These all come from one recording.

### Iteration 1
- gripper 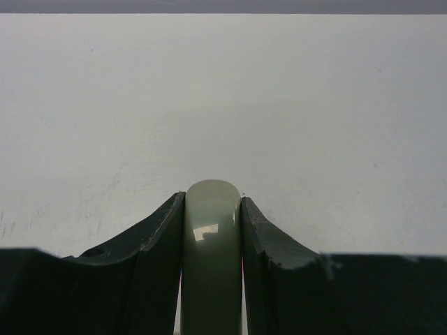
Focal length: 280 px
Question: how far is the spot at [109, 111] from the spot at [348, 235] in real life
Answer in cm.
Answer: About 28.0 centimetres.

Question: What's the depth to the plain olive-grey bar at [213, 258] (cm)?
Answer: About 12.0 centimetres.

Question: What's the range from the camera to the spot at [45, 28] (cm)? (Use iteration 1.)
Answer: About 31.6 centimetres.


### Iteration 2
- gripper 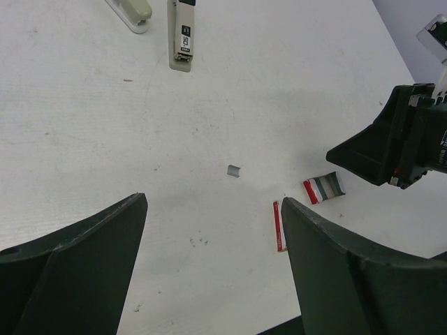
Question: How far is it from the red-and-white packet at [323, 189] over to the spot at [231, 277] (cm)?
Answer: About 20.3 centimetres.

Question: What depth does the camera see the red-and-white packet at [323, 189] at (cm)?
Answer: About 42.4 centimetres.

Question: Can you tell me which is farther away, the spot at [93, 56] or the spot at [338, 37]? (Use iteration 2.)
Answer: The spot at [338, 37].

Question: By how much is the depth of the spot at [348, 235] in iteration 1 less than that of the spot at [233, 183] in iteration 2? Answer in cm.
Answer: 9.8 centimetres.

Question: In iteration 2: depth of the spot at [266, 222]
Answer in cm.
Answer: About 37.2 centimetres.

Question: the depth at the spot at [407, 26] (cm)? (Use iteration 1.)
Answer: About 37.2 centimetres.

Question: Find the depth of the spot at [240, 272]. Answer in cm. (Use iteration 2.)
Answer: About 33.3 centimetres.

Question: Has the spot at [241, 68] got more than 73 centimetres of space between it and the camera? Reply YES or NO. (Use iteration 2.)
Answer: NO.

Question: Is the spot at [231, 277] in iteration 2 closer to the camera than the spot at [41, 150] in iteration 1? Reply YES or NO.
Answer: NO.

